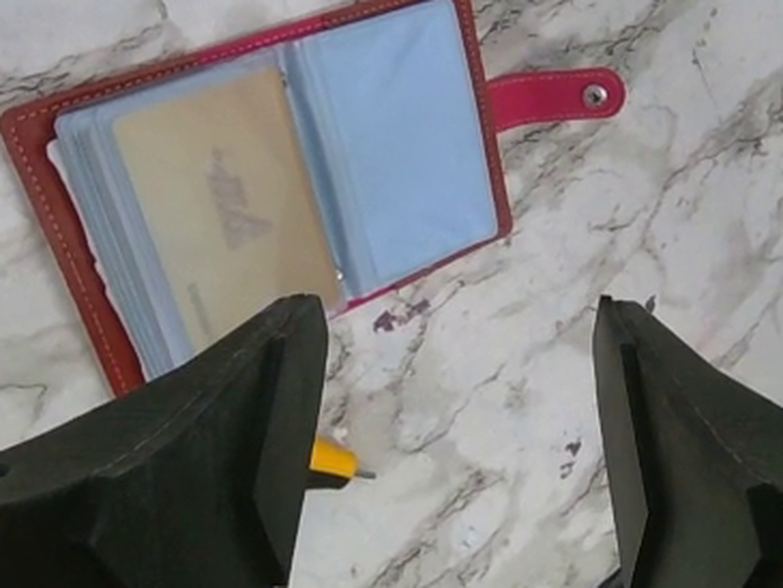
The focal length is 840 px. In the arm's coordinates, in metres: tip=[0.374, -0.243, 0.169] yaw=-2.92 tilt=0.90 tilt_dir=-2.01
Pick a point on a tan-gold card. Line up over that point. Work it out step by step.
Tan-gold card: pixel (215, 157)
Spot straight below the gripper: (197, 198)
Gap right in the picture ~ 0.007 m
Gap up in the picture ~ 0.012 m
Picture right, in the arm's axes = (cos(yaw), sin(yaw)) = (cos(-2.92), sin(-2.92)) = (-0.976, -0.220)
Picture up, in the arm's axes = (-sin(yaw), cos(yaw)) = (0.220, -0.976)
Move = gap right * picture right + gap up * picture up = 0.007 * (-0.976, -0.220) + 0.012 * (0.220, -0.976) = (-0.004, -0.013) m
New position = tip + move = (0.374, -0.243) + (-0.004, -0.013) = (0.370, -0.256) m
Length of the move = sqrt((-0.004)**2 + (-0.013)**2) = 0.014 m
Lined up before moving (within 0.02 m)? 0.014 < 0.02, so yes
